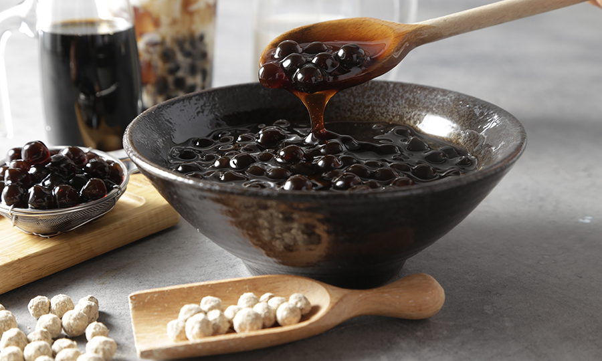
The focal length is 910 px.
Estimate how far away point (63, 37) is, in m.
0.557
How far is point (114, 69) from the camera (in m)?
0.573
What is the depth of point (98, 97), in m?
0.573
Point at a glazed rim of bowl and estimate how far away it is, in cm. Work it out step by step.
Location: (328, 194)
Opposite edges: (134, 161), (515, 161)
Apparent span = 515 − 134 = 381 px
Actual span ≈ 15.7 cm
Distance from the camera = focal length × actual span ÷ apparent span = 910 × 15.7 ÷ 381 = 37.5 cm
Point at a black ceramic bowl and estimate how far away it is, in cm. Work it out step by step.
Location: (328, 215)
Opposite edges: (154, 182), (512, 165)
Apparent span = √((512 − 154)² + (182 − 165)²) = 358 px
Actual span ≈ 15.6 cm
Distance from the camera = focal length × actual span ÷ apparent span = 910 × 15.6 ÷ 358 = 39.7 cm
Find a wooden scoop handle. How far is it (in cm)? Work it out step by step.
Location: (394, 299)
Opposite edges: (334, 304), (445, 295)
Apparent span = √((445 − 334)² + (304 − 295)²) = 111 px
Actual span ≈ 4.9 cm
Distance from the camera = focal length × actual span ÷ apparent span = 910 × 4.9 ÷ 111 = 40.2 cm
